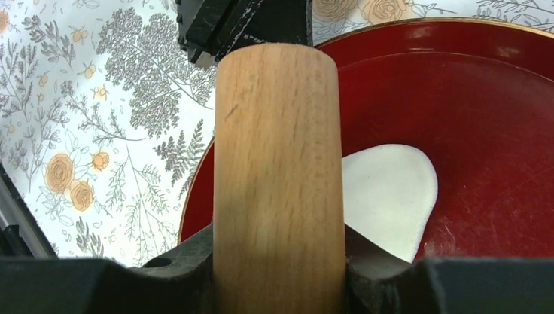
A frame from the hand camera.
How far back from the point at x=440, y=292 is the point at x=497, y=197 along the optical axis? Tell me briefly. 155 mm behind.
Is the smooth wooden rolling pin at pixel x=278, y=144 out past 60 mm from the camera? Yep.
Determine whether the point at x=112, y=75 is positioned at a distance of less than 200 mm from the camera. Nope.
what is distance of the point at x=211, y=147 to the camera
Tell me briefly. Somewhere near 232 mm.
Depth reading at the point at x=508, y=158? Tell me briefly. About 187 mm from the camera.
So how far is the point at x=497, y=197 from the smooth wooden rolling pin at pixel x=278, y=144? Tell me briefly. Close to 168 mm.
